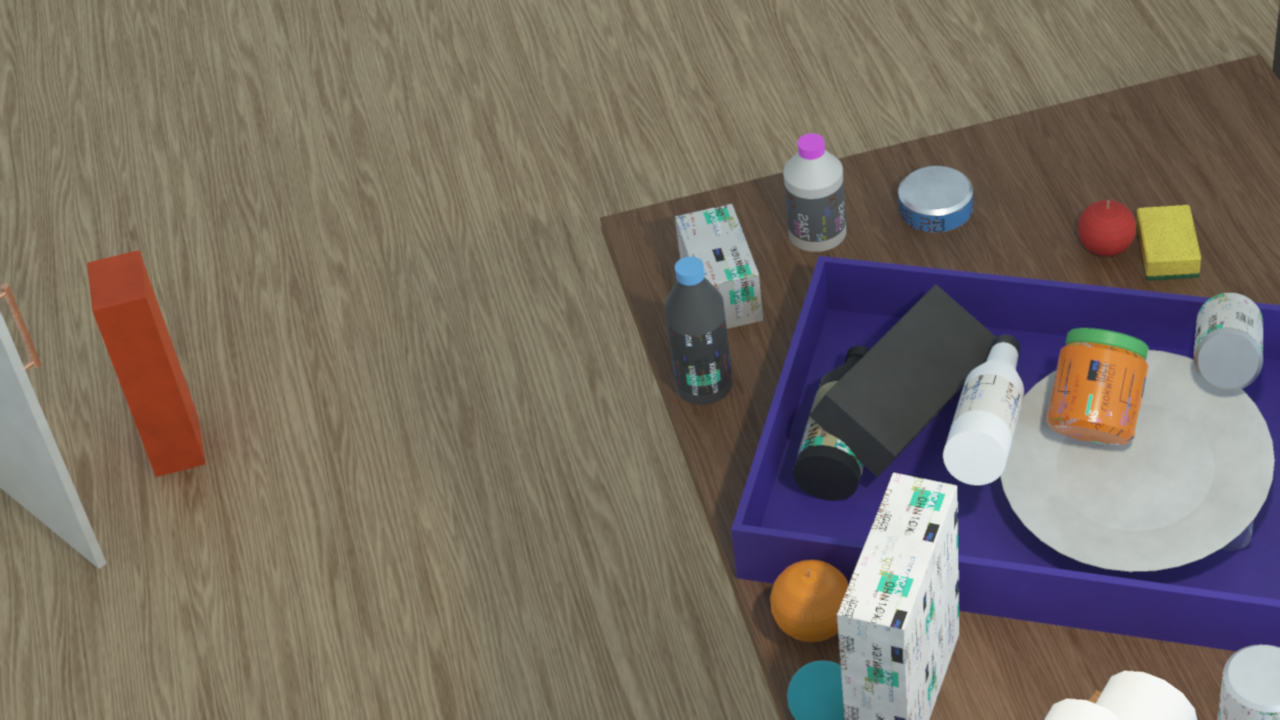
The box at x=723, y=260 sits 2.5 meters from the camera.
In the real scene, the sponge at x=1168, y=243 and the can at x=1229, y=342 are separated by 0.3 meters, point to point.
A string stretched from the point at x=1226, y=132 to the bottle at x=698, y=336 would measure 0.7 meters.
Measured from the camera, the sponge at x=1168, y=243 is 2.5 meters away.
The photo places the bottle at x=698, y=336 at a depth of 2.4 meters.
